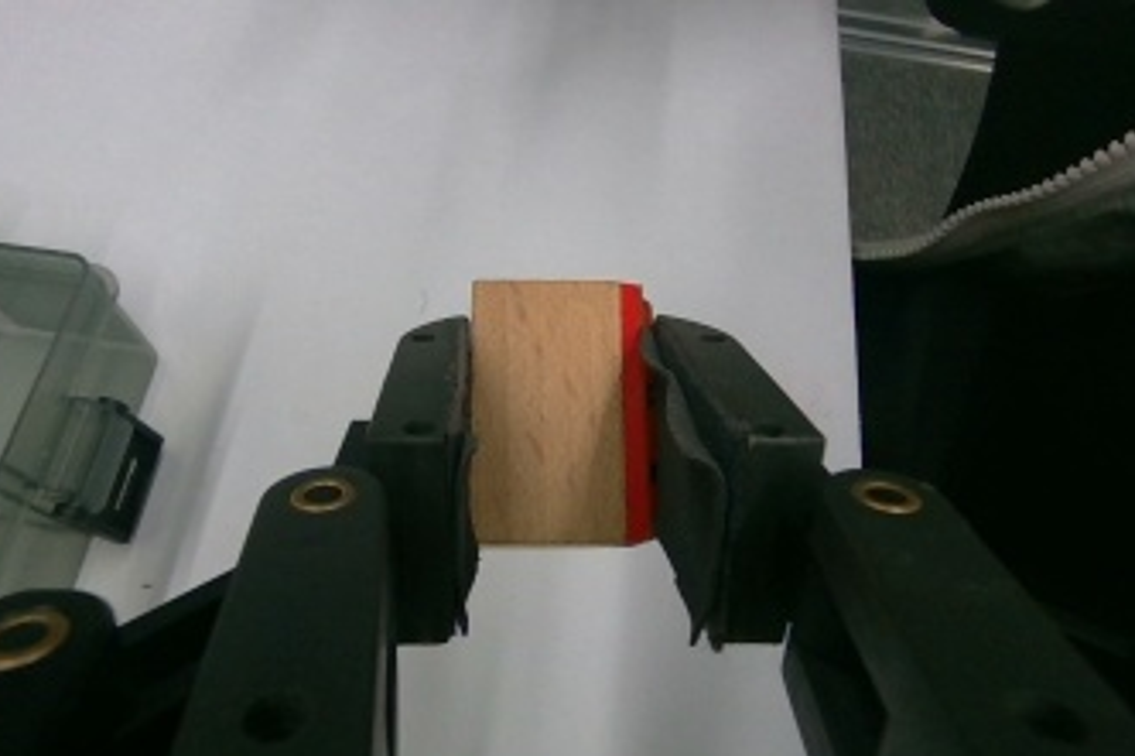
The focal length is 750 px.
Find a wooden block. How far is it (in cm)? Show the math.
Position in the image: (562, 456)
Opposite edges: (560, 282), (560, 542)
Span in the image = 542 - 282 = 260 px
Actual span ≈ 3.2 cm
Depth = focal length * actual span / span in the image = 750 * 3.2 / 260 = 9.2 cm
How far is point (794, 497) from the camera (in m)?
0.074
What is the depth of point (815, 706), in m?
0.072
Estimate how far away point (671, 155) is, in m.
0.224
